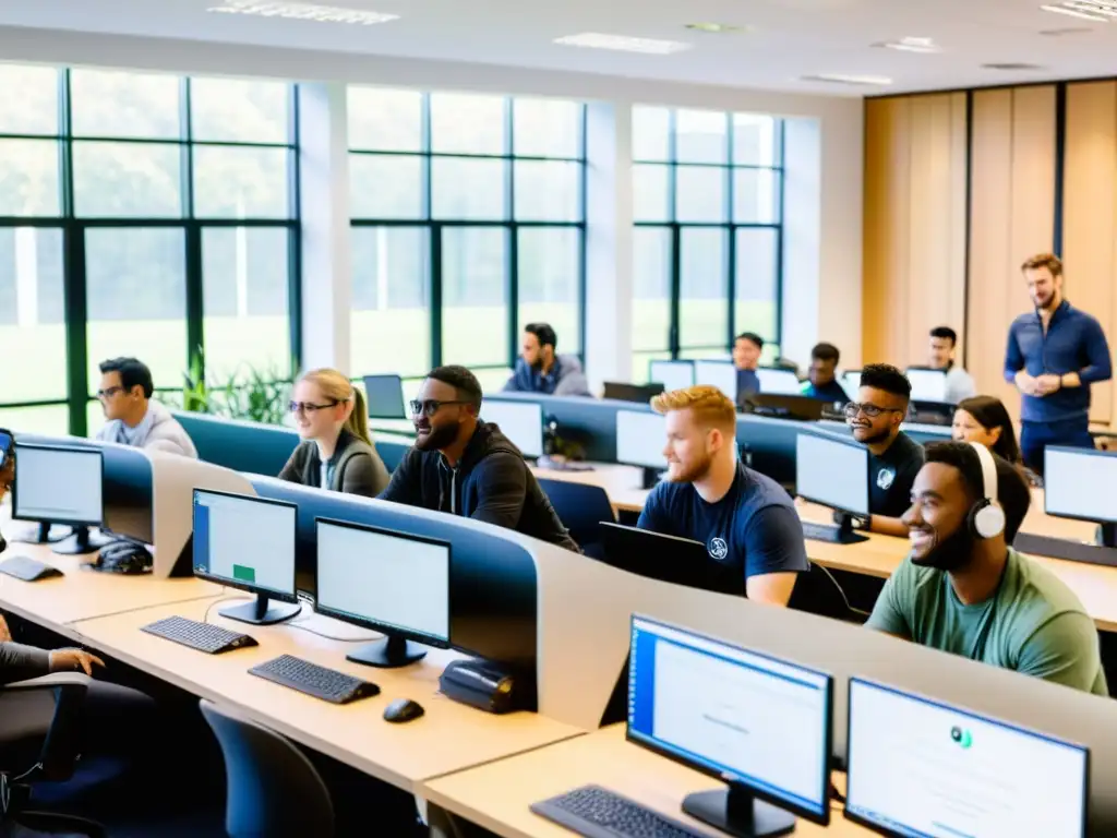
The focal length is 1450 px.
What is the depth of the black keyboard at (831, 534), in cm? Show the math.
Edge pixels: (802, 530), (868, 538)
True size ~ 24.4 cm
Apparent size = sqrt((868 - 802)**2 + (538 - 530)**2) = 66 px
Depth = focal length * true size / apparent size = 1450 * 24.4 / 66 = 536.1 cm
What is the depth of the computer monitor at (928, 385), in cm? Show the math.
Edge pixels: (907, 377), (946, 377)
True size ~ 24.6 cm
Apparent size = 946 - 907 = 39 px
Depth = focal length * true size / apparent size = 1450 * 24.6 / 39 = 914.6 cm
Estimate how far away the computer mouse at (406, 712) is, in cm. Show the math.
Edge pixels: (382, 715), (424, 710)
True size ~ 9.4 cm
Apparent size = sqrt((424 - 382)**2 + (715 - 710)**2) = 42 px
Depth = focal length * true size / apparent size = 1450 * 9.4 / 42 = 324.5 cm
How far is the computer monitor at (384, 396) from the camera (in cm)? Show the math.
Edge pixels: (385, 374), (385, 419)
True size ~ 27.8 cm
Apparent size = 419 - 374 = 45 px
Depth = focal length * true size / apparent size = 1450 * 27.8 / 45 = 895.8 cm
